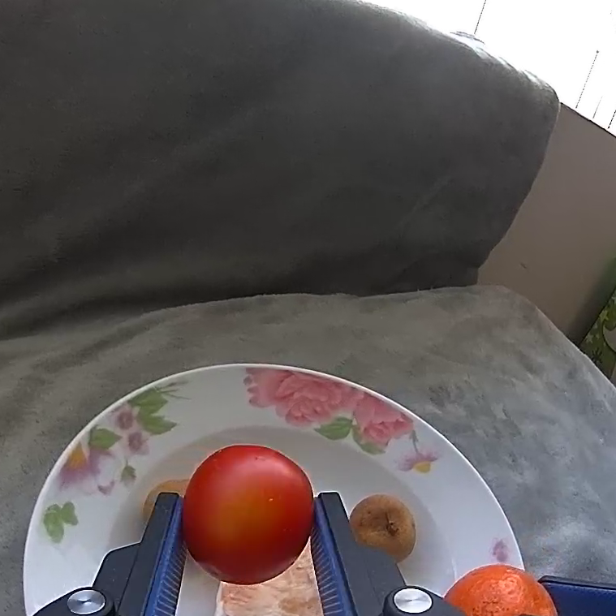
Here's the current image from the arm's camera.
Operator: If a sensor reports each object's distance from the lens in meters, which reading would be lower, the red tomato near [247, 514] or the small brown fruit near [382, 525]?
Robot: the red tomato
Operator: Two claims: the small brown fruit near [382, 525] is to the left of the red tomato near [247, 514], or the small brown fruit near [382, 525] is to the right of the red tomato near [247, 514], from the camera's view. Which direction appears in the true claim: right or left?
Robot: right
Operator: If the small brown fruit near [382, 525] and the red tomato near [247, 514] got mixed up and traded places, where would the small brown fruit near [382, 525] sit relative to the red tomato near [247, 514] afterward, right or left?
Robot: left
